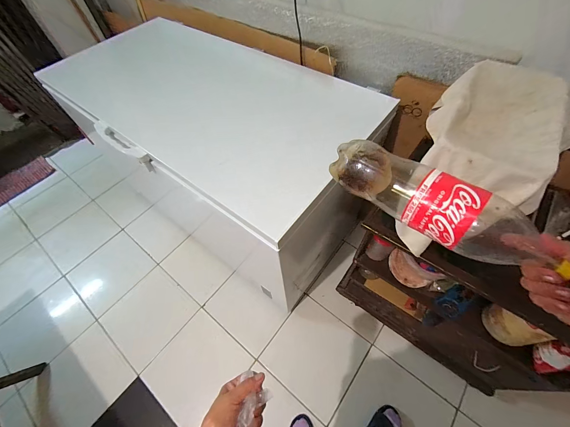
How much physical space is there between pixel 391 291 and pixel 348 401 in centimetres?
51.4

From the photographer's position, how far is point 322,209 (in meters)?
1.35

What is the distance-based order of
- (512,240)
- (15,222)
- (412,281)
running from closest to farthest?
1. (512,240)
2. (412,281)
3. (15,222)

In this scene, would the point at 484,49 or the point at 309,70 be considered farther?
the point at 309,70

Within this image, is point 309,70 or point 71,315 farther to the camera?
point 71,315

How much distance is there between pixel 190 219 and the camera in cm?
160.3

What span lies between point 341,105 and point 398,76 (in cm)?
22.6

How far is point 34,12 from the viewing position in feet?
5.26

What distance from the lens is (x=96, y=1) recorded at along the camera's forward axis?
5.536ft

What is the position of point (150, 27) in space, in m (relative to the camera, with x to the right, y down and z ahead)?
(-0.666, -0.920, 1.243)

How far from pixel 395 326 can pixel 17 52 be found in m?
2.87

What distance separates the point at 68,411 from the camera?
1069 mm

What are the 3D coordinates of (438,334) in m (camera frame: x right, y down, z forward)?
(0.602, 0.475, 0.986)

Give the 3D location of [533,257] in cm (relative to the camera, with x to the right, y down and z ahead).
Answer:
(32.3, 5.8, 32.8)

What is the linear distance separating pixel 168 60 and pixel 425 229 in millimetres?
1528

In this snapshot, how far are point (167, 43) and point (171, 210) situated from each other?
36.45 inches

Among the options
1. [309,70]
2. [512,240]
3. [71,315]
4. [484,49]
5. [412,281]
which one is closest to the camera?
[512,240]

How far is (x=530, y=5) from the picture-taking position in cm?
63.0

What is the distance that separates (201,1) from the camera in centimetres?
118.3

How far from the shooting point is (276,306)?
1296 millimetres

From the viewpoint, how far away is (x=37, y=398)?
1088 mm

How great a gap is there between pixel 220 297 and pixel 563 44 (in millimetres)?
1531

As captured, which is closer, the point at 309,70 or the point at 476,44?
the point at 476,44
